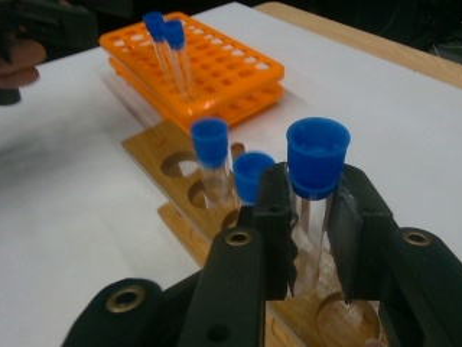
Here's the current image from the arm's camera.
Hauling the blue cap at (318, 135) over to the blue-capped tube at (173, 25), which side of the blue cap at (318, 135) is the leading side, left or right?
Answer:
Left.
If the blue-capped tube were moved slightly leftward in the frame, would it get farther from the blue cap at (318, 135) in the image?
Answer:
Yes.
